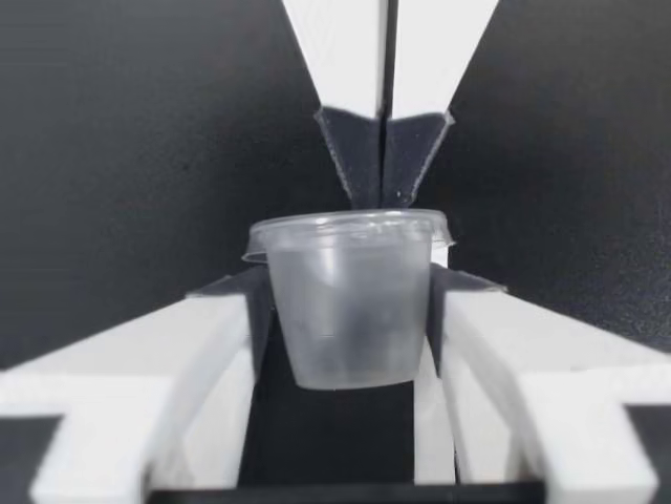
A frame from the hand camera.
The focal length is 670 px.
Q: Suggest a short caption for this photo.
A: Gripper around a translucent lidded cup
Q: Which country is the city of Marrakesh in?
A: Marrakesh is in Morocco.
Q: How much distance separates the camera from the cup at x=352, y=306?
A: about 10.8 centimetres
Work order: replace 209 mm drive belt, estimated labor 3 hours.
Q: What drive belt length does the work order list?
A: The work order lists a drive belt length of 209 mm.
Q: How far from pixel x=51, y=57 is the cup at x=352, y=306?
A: about 12.7 centimetres
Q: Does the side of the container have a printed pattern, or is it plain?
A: The side of the container is plain, with no printed pattern.
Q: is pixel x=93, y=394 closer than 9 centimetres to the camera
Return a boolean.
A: true
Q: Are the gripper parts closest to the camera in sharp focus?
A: No, the parts closest to the camera at the lower left and right look blurry.
